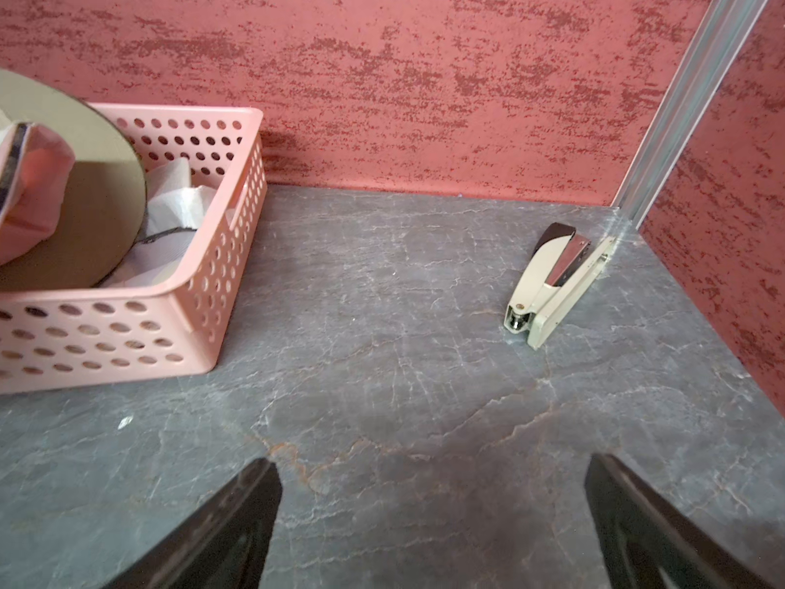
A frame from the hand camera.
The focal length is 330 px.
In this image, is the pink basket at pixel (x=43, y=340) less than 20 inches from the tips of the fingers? yes
